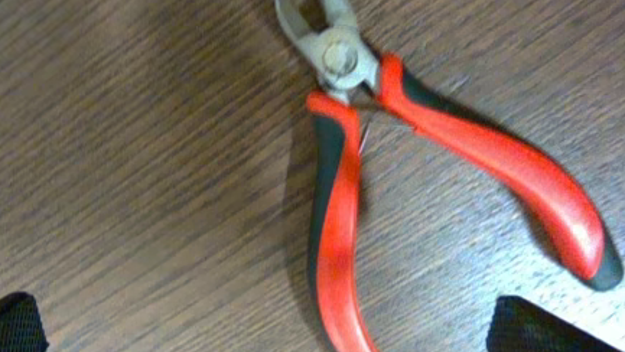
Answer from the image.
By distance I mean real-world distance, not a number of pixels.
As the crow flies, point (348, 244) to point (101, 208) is 6.8 cm.
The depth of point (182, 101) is 12.1 cm.
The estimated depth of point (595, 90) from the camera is 12.8 cm.
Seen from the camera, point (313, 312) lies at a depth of 13.6 cm.
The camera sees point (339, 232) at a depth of 11.8 cm.
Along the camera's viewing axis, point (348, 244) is 11.8 cm out.
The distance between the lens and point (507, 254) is 13.7 cm.
